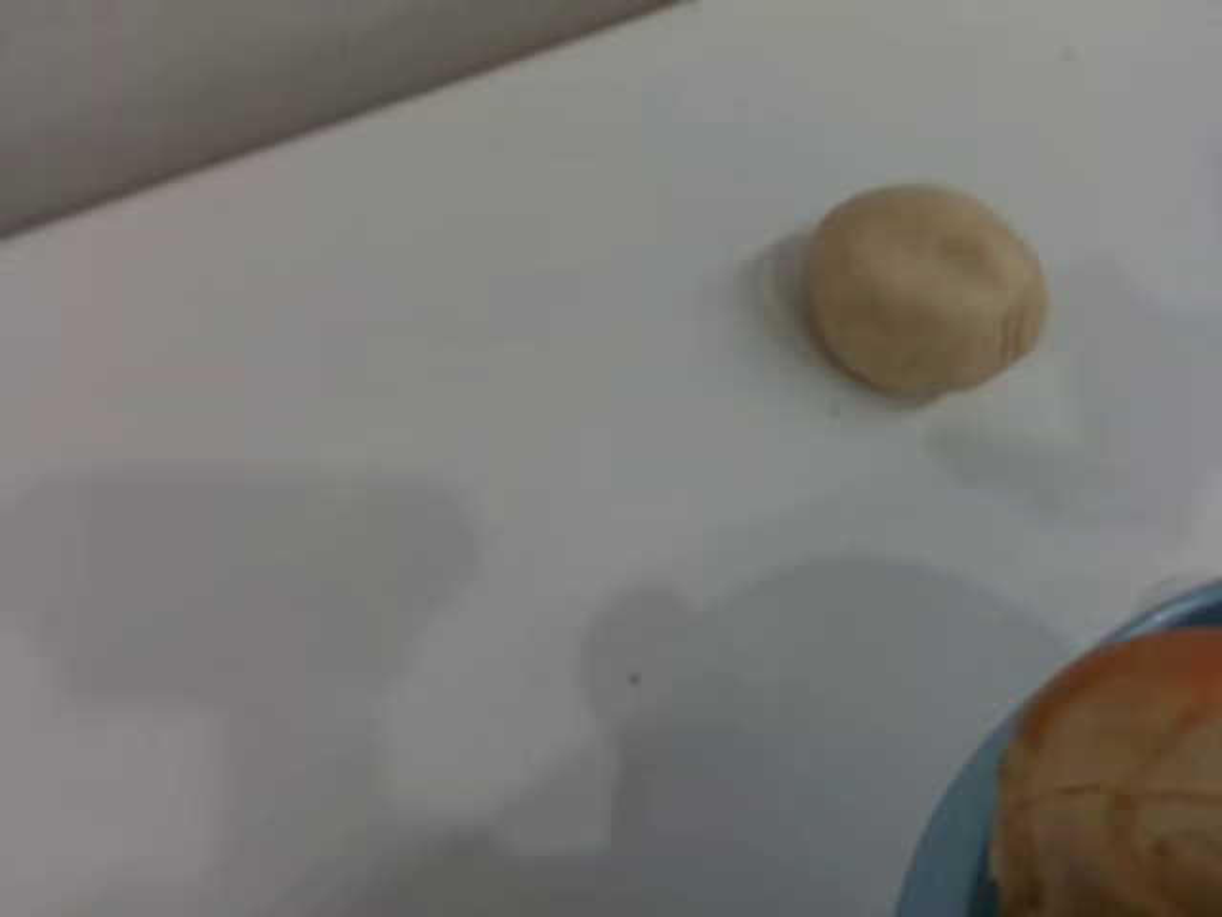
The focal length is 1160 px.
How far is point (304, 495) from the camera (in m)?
0.275
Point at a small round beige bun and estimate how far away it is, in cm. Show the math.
Position in the image: (927, 287)
Edges: (856, 198), (978, 385)
Apparent size = √((978 - 856)² + (385 - 198)²) = 223 px
Real size ≈ 5.9 cm
Depth = focal length × real size / apparent size = 1160 × 5.9 / 223 = 30.7 cm
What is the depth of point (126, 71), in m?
0.303
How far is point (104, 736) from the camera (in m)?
0.241
